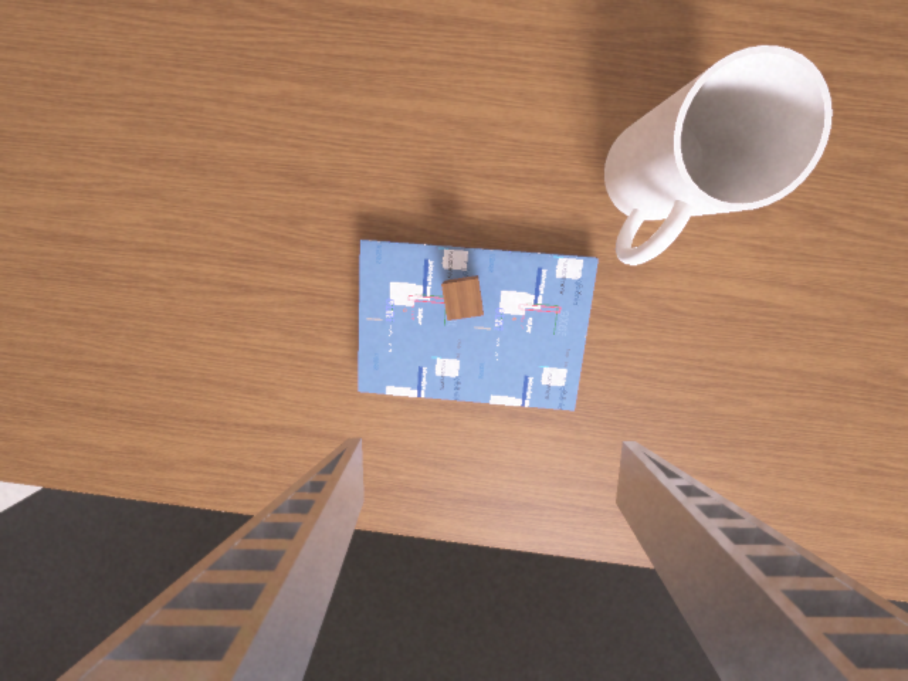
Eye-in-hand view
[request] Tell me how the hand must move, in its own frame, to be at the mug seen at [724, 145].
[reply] 16.3 centimeters right, 12.2 centimeters up, 18.6 centimeters forward
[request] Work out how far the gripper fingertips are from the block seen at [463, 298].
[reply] around 18.8 centimeters
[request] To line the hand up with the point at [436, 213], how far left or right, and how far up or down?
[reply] 2.4 centimeters left, 8.3 centimeters up
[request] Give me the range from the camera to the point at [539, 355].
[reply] around 31.7 centimeters
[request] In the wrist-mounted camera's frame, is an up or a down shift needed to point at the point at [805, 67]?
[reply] up
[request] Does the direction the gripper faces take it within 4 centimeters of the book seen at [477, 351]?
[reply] yes
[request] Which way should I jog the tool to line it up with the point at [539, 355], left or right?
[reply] right
